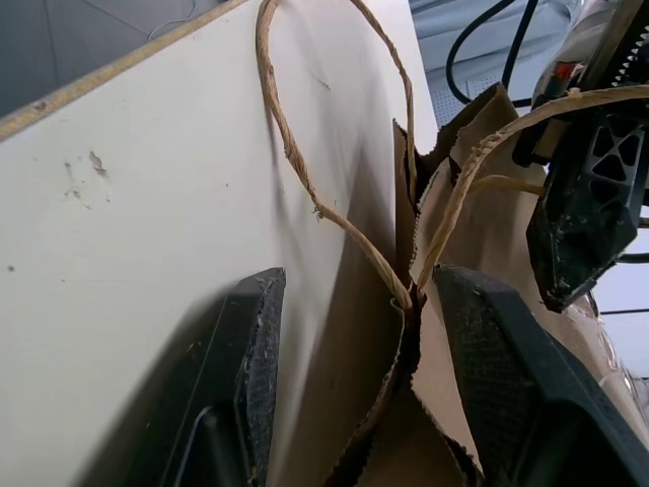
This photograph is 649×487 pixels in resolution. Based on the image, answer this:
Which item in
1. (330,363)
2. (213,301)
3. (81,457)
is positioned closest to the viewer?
(81,457)

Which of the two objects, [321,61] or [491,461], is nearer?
[491,461]

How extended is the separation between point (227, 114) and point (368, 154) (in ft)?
0.38

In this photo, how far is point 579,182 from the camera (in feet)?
0.41

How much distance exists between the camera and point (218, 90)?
0.323 feet

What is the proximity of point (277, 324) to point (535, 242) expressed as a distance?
0.310 feet

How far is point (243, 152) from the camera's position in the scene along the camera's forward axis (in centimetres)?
10.6

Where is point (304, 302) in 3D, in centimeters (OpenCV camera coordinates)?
(-0.5, 1.8, 12.2)

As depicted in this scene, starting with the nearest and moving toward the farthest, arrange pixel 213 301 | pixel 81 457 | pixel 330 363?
1. pixel 81 457
2. pixel 213 301
3. pixel 330 363

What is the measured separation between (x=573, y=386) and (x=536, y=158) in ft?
0.40

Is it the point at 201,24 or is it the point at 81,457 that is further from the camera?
the point at 201,24

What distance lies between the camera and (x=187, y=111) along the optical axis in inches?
3.46

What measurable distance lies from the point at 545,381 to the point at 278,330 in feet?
0.19

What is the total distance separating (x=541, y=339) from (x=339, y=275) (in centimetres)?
8.4

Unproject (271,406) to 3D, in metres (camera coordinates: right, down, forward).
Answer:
(-0.010, 0.035, 0.086)

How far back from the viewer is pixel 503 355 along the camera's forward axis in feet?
0.22

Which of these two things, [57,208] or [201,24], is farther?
[201,24]

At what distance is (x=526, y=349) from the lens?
0.214 ft

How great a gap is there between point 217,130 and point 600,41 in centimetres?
14.2

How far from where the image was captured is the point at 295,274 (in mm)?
120

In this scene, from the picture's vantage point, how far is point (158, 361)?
0.07m

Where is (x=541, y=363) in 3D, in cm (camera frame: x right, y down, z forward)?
(3.5, 1.9, 6.3)

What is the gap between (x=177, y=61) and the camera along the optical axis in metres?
0.09
